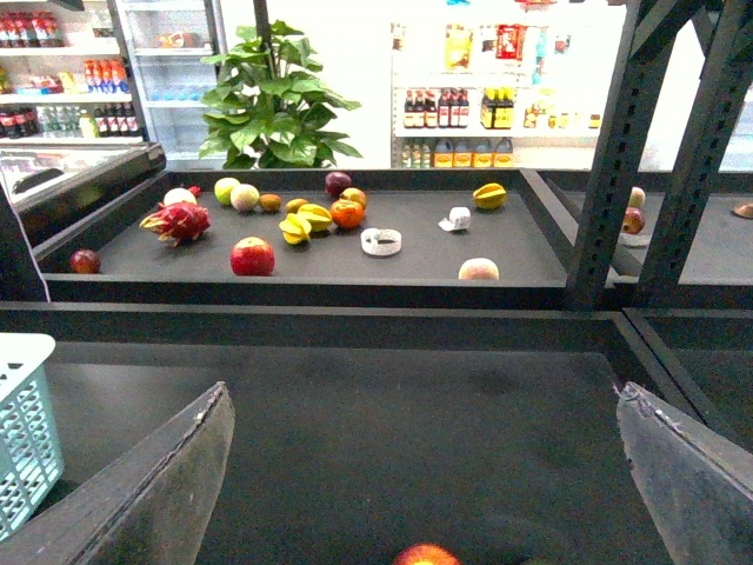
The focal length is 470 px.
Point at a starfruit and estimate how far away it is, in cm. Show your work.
Pixel: (490, 197)
Edge pixels: (475, 204), (503, 190)
Size in pixels = √((503 - 475)² + (204 - 190)²) = 31 px
True size ≈ 8.8 cm
Depth = focal length × true size / size in pixels = 470 × 8.8 / 31 = 133.4 cm
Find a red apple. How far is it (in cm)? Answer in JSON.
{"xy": [85, 261], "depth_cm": 102.3}
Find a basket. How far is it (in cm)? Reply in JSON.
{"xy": [30, 447], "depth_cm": 52.1}
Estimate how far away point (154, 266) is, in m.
1.120
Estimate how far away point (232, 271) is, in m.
1.100
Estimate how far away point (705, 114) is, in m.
0.641
